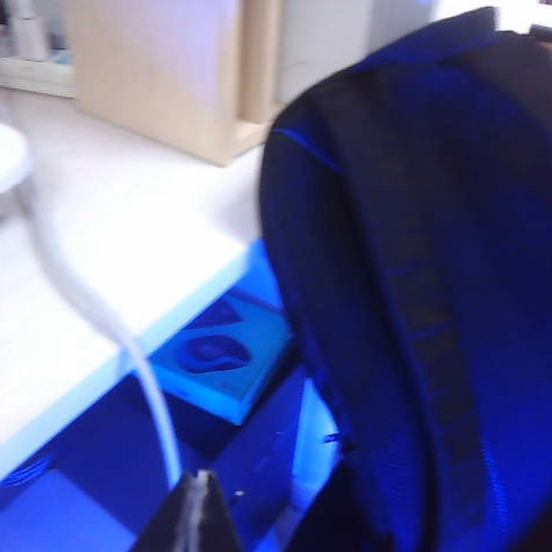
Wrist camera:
Which way is the backpack near [449, 254] from the fingertips, left or right, and how far?
6.3 in to the right.
What forward advance puts the fingertips level with the backpack near [449, 254]?
11.8 in.
